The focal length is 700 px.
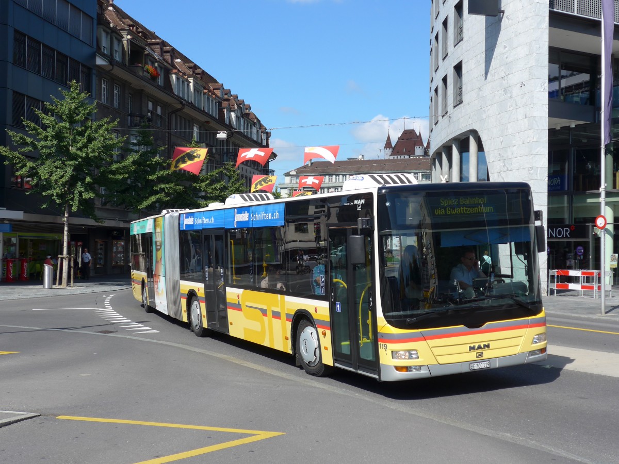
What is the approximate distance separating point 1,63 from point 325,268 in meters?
31.4

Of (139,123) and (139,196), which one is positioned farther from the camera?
(139,123)

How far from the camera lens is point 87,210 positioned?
111 ft

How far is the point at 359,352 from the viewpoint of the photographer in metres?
8.54

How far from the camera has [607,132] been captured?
832 inches

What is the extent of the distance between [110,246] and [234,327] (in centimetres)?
3922

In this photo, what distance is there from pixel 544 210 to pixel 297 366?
18647mm

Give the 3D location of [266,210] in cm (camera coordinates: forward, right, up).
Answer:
(1127, -69, 35)

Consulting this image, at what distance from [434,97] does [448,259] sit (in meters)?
33.2

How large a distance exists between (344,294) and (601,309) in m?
13.3

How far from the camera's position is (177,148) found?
108 ft

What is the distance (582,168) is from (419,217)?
25.8 meters

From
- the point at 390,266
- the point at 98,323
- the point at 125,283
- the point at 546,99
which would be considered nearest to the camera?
the point at 390,266

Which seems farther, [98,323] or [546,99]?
[546,99]

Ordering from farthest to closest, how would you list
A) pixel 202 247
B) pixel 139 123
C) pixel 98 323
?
pixel 139 123, pixel 98 323, pixel 202 247

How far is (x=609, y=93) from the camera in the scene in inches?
855

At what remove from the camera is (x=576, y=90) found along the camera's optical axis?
96.8 ft

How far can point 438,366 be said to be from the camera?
802 cm

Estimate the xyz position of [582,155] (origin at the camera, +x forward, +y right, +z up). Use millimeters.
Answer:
(31297, 12198, 3404)

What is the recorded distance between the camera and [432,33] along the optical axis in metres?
41.8

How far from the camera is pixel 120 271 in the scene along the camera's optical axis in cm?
5184

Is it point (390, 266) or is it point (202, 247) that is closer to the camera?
point (390, 266)

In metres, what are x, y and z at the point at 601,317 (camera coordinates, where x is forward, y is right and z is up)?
(19.14, 7.98, -2.34)
